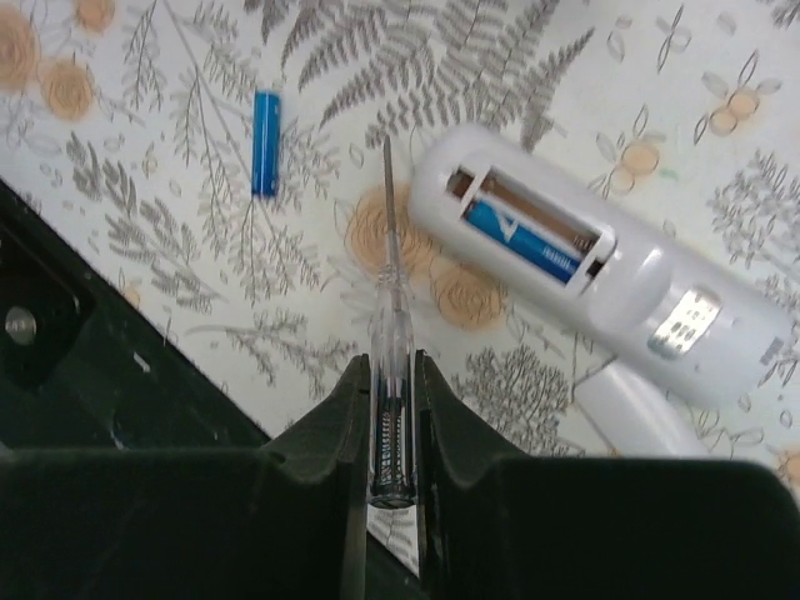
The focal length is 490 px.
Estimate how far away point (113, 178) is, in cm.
23.5
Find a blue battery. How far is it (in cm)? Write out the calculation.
Position in the image: (268, 103)
Opposite edges: (264, 196), (267, 91)
Apparent size = √((267 - 264)² + (196 - 91)²) = 105 px
Actual size ≈ 4.3 cm
Depth = focal length × actual size / apparent size = 490 × 4.3 / 105 = 20.1 cm
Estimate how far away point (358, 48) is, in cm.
19.8
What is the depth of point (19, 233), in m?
0.252
